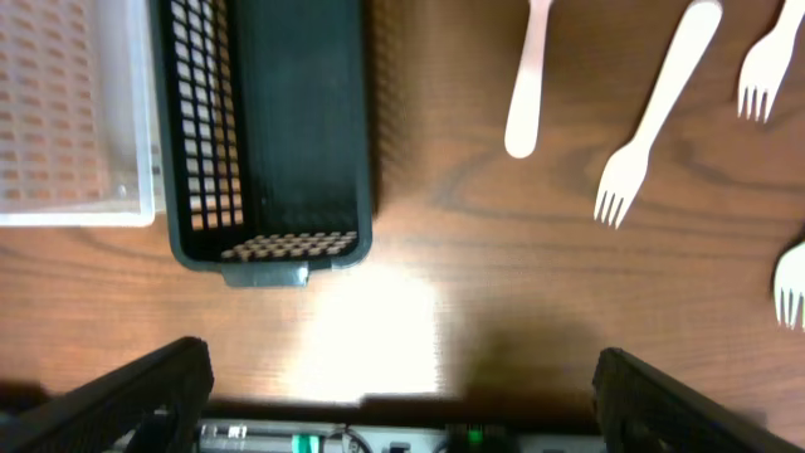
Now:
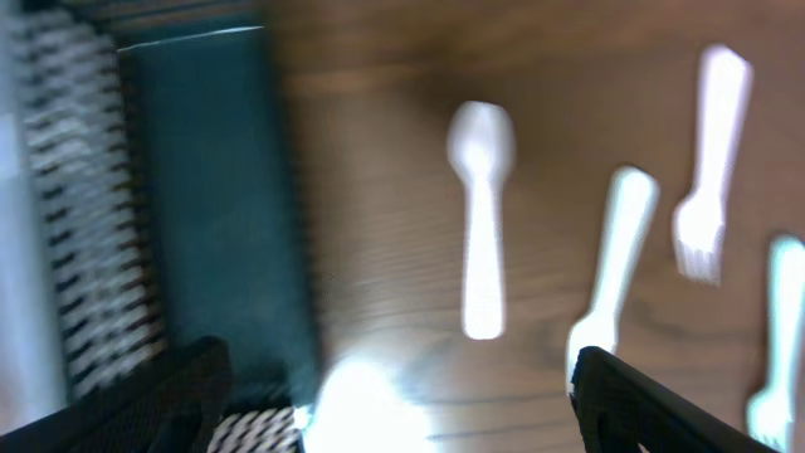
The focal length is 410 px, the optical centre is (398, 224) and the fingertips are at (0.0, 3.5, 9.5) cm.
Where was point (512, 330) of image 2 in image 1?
[550, 152]
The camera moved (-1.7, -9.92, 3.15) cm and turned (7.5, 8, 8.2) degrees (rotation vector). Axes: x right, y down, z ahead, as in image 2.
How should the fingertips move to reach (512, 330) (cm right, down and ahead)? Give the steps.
Same point in image 1: (550, 152)
Lens distortion: small
Without the rotation = (550, 152) rotated by (-7.5, -8, -8.2) degrees = (479, 192)
Shift in y = 192 - 330 = -138 px
Pixels from centre = 192 - 224 = -32 px
Depth = (focal length × move down - pixels from centre × move ahead) / shift = (410 × (-9.92) - (-32) × 3.15) / (-138) = (-4067.2 - (-100.8)) / (-138) = -3966.4 / (-138) = 28.7 cm
Right of the camera = (x - centre x) × depth / focal length = (512 - 398) × 28.7 / 410 = 8.0 cm
Down from the camera = (y - centre y) × depth / focal length = (330 - 224) × 28.7 / 410 = 7.4 cm
From the fingertips = (right, down, depth) - fingertips = (8.0, 7.4, 28.7) - (0.0, 3.5, 9.5) = (8.0, 3.9, 19.2) cm
If I closed now, would that point be between the fingertips? no
